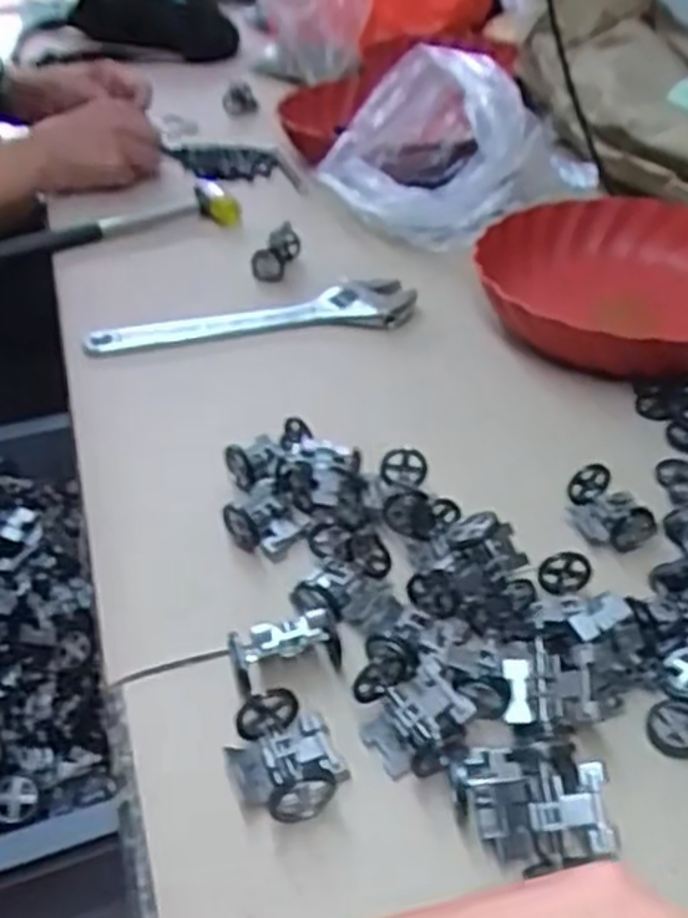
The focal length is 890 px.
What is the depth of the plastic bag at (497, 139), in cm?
82.0
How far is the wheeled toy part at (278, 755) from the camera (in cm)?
36.8
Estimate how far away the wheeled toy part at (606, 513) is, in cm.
49.8
